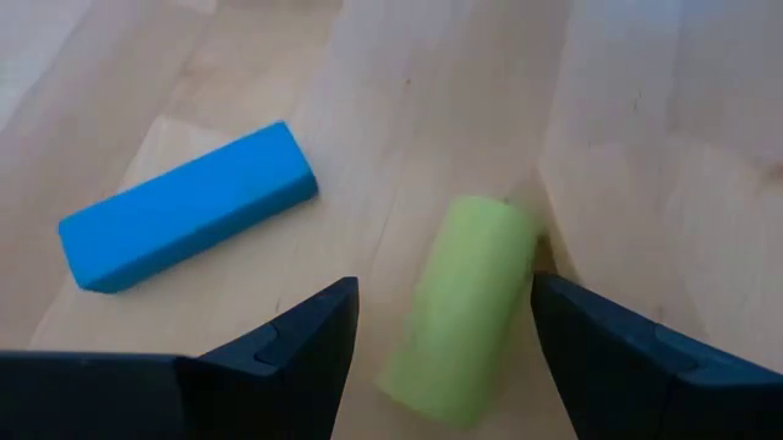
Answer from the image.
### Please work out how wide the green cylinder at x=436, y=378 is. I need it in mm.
27 mm

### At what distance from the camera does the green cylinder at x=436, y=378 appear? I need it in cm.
10.1 cm

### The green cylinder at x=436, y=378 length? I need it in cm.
6.0 cm

